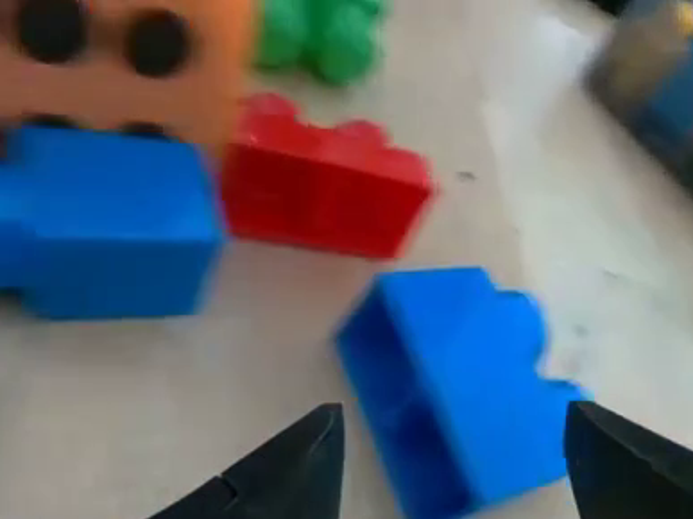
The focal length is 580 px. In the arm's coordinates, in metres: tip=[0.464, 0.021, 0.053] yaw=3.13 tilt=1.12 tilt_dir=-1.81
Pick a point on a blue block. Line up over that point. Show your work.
Blue block: at (457, 403)
Where the gripper would land: (353, 517)
Gap right in the picture ≈ 0.013 m
Gap up in the picture ≈ 0.018 m
Picture right, in the arm's axes = (cos(yaw), sin(yaw)) = (cos(3.13), sin(3.13)) = (-1.000, 0.012)
Picture up, in the arm's axes = (-sin(yaw), cos(yaw)) = (-0.012, -1.000)
Move = gap right * picture right + gap up * picture up = 0.013 * (-1.000, 0.012) + 0.018 * (-0.012, -1.000) = (-0.013, -0.018) m
Goal = tip + move = (0.464, 0.021) + (-0.013, -0.018) = (0.451, 0.003) m
Length of the move = sqrt((-0.013)^2 + (-0.018)^2) = 0.022 m
Lined up to begin with (within 0.02 m)? 0.022 >= 0.02, so no
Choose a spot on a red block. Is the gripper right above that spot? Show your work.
Red block: at (325, 179)
Where the gripper would land: (353, 517)
Gap right in the picture ≈ -0.026 m
Gap up in the picture ≈ 0.082 m
Picture right, in the arm's axes = (cos(yaw), sin(yaw)) = (cos(3.13), sin(3.13)) = (-1.000, 0.012)
Picture up, in the arm's axes = (-sin(yaw), cos(yaw)) = (-0.012, -1.000)
Move = gap right * picture right + gap up * picture up = -0.026 * (-1.000, 0.012) + 0.082 * (-0.012, -1.000) = (0.025, -0.082) m
Goal = tip + move = (0.464, 0.021) + (0.025, -0.082) = (0.489, -0.061) m
Length of the move = sqrt(0.025^2 + (-0.082)^2) = 0.086 m
Lined up (within 0.02 m)? 0.086 >= 0.02, so no
